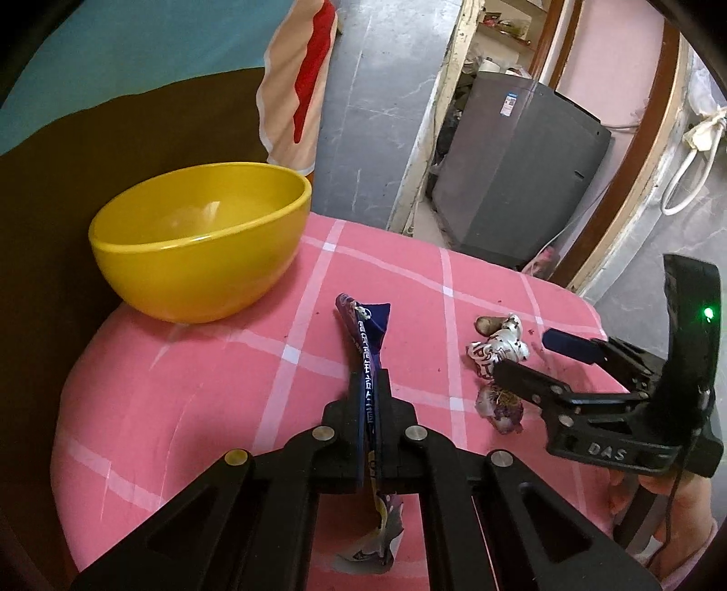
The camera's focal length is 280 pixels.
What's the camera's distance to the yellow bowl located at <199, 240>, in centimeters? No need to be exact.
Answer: 9 cm.
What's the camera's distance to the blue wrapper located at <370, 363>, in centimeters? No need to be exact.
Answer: 12 cm.
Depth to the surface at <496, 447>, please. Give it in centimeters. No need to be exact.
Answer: 14 cm.
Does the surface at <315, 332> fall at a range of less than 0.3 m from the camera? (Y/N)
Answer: Y.
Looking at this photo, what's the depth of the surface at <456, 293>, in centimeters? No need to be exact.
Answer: 23 cm.
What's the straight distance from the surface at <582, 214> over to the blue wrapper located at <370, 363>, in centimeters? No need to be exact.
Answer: 129 cm.
